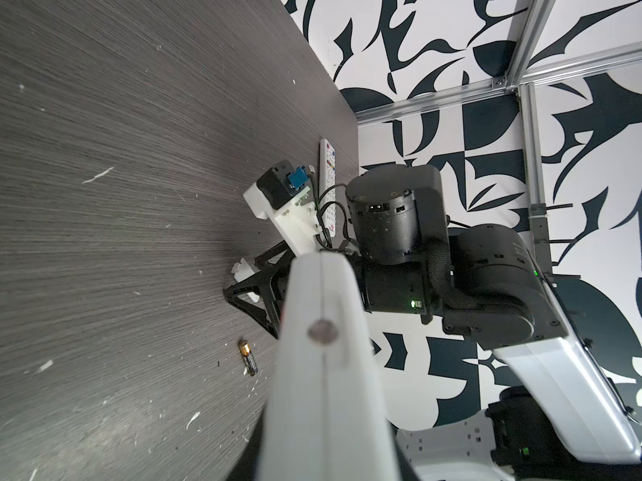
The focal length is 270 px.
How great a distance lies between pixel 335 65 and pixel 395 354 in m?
0.76

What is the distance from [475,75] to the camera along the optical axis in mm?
704

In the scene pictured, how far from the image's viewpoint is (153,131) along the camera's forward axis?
0.744 feet

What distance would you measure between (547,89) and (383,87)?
0.42 m

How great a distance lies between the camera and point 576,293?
2.147ft

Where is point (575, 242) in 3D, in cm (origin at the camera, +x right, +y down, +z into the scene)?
(61.7, 0.5, 65.8)

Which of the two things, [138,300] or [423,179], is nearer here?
[423,179]

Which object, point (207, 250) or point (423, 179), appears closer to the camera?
point (423, 179)

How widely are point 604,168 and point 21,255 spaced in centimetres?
99.2

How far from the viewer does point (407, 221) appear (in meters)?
0.18

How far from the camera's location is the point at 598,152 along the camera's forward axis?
64.4cm

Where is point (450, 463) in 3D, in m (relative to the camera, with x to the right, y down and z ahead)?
(0.175, 0.282, 0.377)

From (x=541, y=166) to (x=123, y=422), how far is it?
0.88 metres

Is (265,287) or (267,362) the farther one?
(267,362)

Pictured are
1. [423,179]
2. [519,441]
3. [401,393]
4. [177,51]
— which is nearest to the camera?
[423,179]

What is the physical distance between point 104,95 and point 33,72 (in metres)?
0.04

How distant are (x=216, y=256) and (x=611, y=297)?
85.9 centimetres

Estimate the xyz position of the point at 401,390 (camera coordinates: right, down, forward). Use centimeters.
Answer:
(24.0, 41.5, 81.6)

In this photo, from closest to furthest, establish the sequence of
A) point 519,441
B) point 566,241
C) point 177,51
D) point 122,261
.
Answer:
point 122,261, point 177,51, point 519,441, point 566,241

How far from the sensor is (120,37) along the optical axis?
0.671ft

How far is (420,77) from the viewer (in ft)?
2.31

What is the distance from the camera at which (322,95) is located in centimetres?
57.4

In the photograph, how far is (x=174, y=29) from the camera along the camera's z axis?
0.812 feet
